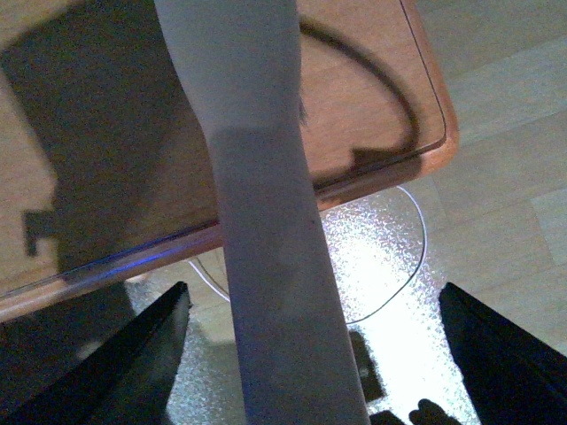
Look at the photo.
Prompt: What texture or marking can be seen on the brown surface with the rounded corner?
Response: The brown surface has a wood-grain appearance with dark shadows cast across it.

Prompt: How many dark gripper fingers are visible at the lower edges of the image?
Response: Two dark gripper fingers are visible.

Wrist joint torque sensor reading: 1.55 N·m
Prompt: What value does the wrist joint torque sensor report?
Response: The wrist joint torque sensor reports 1.55 N·m.

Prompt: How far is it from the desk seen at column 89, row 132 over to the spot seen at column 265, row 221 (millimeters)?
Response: about 112 millimetres

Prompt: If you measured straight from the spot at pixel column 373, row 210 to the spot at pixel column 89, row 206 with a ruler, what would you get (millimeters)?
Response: about 550 millimetres

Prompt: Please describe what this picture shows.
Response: The picture shows a long, smooth grey object extending from the top to the bottom of the view between two dark gripper fingers, above a brown wooden surface with a rounded corner and a floor beneath it.

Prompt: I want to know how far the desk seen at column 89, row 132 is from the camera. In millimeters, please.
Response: about 157 millimetres

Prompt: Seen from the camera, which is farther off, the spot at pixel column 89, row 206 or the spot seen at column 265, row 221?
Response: the spot at pixel column 89, row 206

